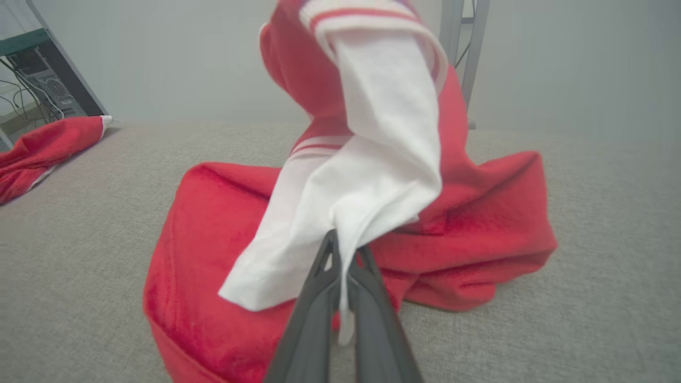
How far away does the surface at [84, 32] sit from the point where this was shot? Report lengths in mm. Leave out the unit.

606

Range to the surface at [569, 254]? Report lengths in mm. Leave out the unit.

136

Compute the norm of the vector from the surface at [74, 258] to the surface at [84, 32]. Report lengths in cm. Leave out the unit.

77.2

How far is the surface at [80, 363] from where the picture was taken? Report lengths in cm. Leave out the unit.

12.8

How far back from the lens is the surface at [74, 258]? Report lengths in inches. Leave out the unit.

7.2

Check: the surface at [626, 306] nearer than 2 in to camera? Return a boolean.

false

